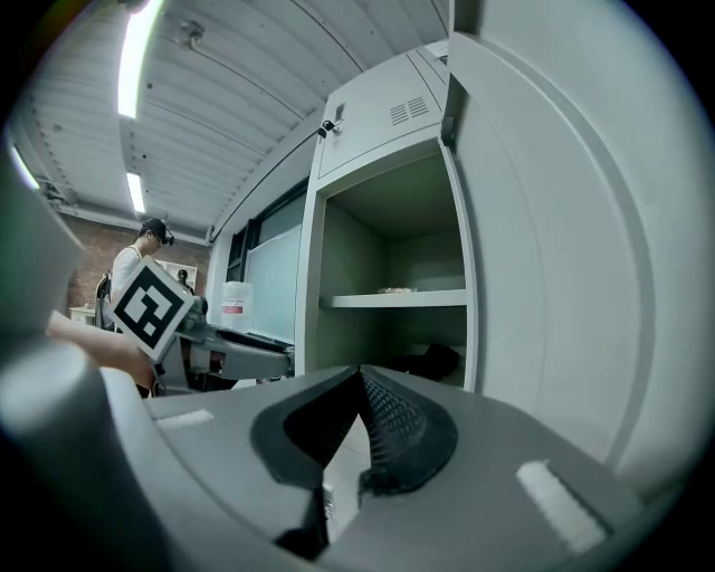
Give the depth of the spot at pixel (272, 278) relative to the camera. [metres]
It's roughly 1.921 m from the lens.

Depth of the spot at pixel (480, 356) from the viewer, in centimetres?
Around 13.2 cm.

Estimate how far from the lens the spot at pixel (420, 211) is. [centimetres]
39.0 cm from the camera.

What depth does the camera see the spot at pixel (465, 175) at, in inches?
It's 6.0 in away.

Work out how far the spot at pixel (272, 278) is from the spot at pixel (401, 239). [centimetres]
That's roughly 179.9 cm.

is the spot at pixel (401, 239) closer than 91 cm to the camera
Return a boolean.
true

